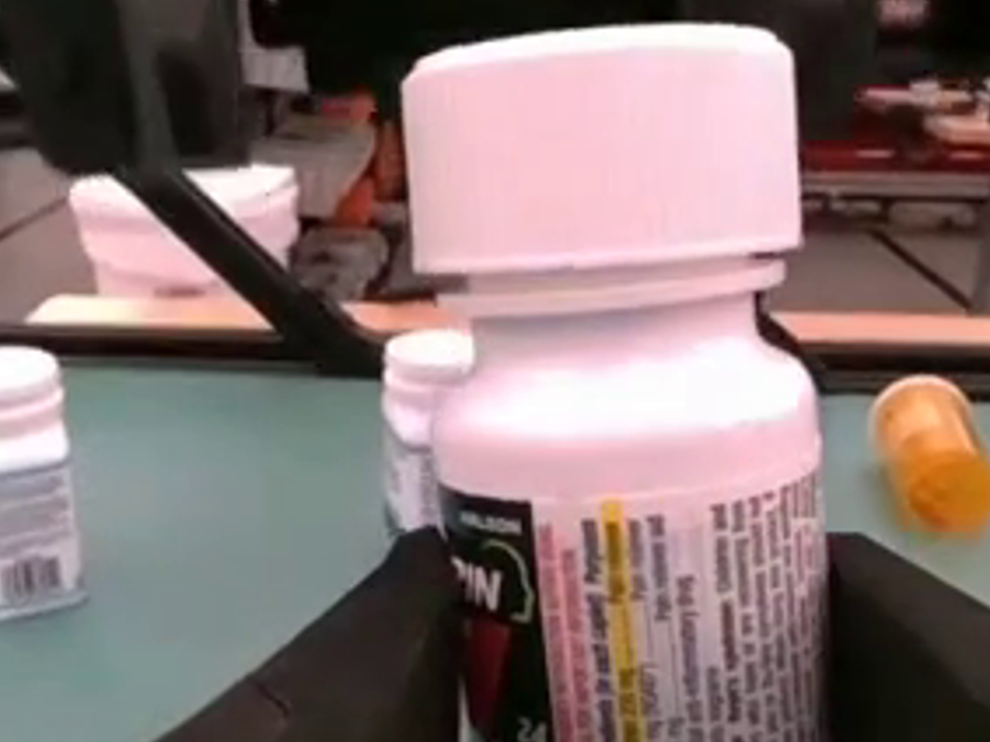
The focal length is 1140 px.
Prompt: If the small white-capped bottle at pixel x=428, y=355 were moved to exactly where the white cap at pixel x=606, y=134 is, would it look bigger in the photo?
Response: yes

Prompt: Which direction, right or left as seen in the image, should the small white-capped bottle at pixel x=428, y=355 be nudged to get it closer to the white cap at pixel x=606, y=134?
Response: right

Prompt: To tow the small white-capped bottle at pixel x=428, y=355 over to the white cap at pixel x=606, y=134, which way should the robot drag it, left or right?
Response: right

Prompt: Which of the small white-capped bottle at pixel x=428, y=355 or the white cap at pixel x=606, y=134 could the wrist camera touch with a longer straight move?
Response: the small white-capped bottle

